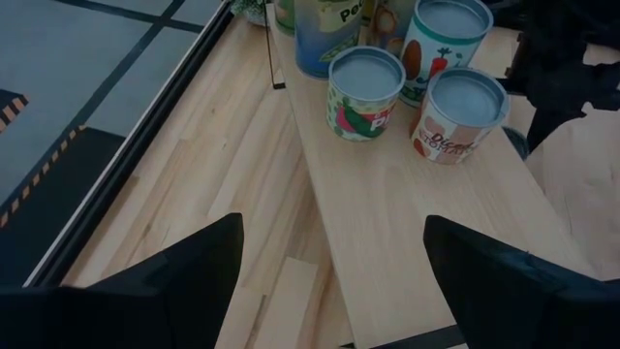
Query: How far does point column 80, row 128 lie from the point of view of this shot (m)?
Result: 1.583 m
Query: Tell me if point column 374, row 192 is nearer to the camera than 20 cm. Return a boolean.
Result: false
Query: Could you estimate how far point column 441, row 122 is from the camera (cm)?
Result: 25.3 cm
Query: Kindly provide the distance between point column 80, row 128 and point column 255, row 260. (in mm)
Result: 1665 mm
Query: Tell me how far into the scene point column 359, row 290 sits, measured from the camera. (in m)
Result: 0.235 m
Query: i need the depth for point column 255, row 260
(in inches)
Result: 15.5 in
